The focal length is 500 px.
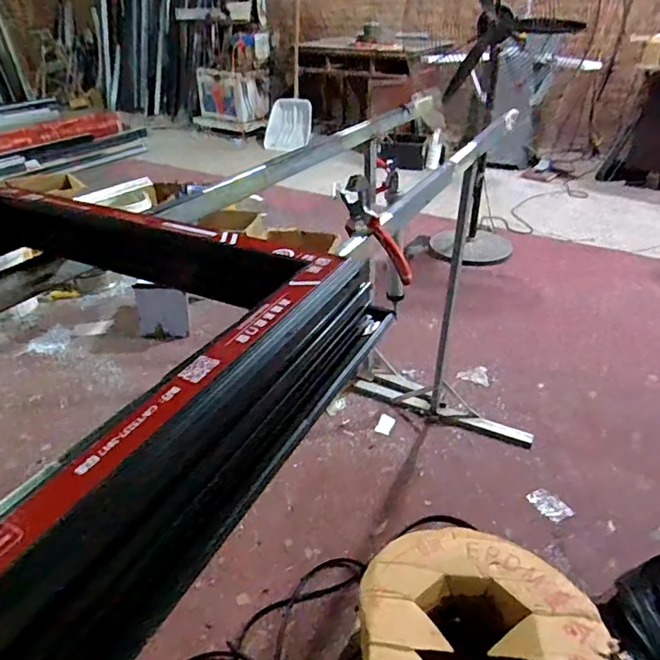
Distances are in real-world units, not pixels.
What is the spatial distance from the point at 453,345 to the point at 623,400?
71.8 cm

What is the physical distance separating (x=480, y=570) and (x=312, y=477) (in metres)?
0.545

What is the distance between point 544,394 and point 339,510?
2.949 ft

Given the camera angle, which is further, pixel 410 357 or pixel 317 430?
pixel 410 357

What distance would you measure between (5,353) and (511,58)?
2.589 meters

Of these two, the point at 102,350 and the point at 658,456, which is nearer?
the point at 658,456

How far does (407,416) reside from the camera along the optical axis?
1696mm

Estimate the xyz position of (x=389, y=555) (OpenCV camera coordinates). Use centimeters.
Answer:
(12.9, 49.1, 109.7)

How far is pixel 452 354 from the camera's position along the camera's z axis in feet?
7.292

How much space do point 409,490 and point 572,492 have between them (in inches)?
18.07

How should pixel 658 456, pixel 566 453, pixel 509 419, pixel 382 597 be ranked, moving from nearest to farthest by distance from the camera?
pixel 382 597
pixel 658 456
pixel 566 453
pixel 509 419

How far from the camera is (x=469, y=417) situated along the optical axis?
167.1cm

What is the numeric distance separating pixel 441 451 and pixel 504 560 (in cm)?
51.5

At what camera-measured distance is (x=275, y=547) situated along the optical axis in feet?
4.176

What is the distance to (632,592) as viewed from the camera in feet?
3.415

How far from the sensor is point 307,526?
1323mm

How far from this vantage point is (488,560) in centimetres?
106.9

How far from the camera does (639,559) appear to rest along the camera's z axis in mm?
1327

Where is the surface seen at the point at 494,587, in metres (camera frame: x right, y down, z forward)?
(0.338, 0.529, 1.037)

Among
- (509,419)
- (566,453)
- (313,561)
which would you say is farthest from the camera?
(509,419)

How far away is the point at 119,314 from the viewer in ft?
7.555

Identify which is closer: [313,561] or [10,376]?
[313,561]

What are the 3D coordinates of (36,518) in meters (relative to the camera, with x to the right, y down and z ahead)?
(-0.139, 0.089, 0.239)
